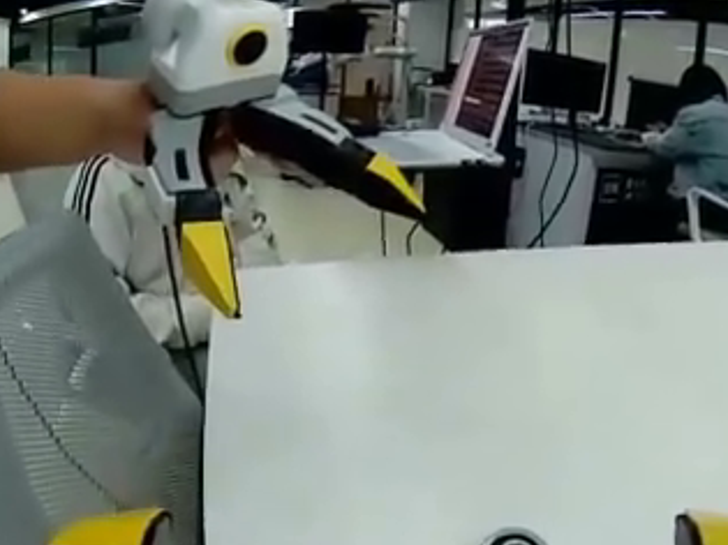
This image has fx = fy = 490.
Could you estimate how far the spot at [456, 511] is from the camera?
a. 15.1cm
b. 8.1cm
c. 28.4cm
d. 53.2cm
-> c
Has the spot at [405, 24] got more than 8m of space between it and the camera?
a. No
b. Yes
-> a
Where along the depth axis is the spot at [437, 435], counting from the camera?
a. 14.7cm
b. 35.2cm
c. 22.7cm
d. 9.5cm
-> b
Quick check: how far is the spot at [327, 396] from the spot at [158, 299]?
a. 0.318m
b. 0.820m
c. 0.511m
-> c
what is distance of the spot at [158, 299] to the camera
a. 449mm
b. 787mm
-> b
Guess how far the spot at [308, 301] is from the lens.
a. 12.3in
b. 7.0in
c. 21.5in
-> c
